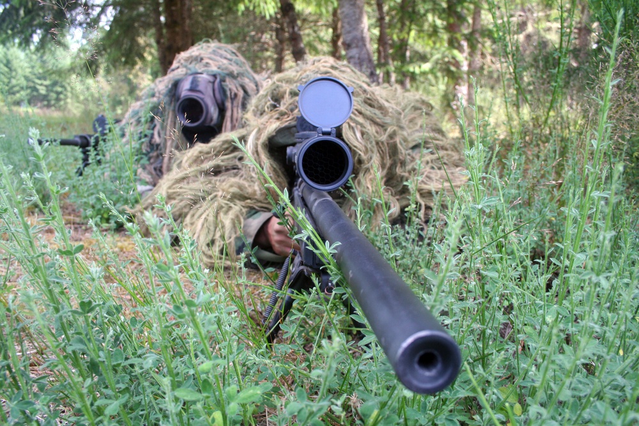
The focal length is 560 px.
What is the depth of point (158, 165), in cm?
129.6
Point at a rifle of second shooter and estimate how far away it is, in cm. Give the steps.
Pixel: (354, 251)
Endpoints: (300, 87), (418, 391)
Apparent size = √((418 - 300)² + (391 - 87)²) = 326 px
True size ≈ 27.4 cm
Distance = focal length · true size / apparent size = 560 · 27.4 / 326 = 47.1 cm
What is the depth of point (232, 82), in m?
1.279
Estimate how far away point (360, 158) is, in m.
0.863
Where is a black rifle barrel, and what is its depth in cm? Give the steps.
Pixel: (388, 303)
Endpoints: (305, 184), (445, 385)
Apparent size = √((445 - 305)² + (385 - 184)²) = 245 px
True size ≈ 17.0 cm
Distance = focal length · true size / apparent size = 560 · 17.0 / 245 = 38.9 cm
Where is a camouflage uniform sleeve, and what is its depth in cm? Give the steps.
Pixel: (250, 236)
Endpoints: (248, 211), (261, 262)
Apparent size = √((261 - 248)² + (262 - 211)²) = 53 px
True size ≈ 8.7 cm
Distance = focal length · true size / apparent size = 560 · 8.7 / 53 = 91.9 cm
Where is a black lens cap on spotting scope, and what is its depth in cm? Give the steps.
Pixel: (325, 102)
Endpoints: (300, 95), (352, 109)
Apparent size = √((352 - 300)² + (109 - 95)²) = 54 px
True size ≈ 6.7 cm
Distance = focal length · true size / apparent size = 560 · 6.7 / 54 = 69.5 cm
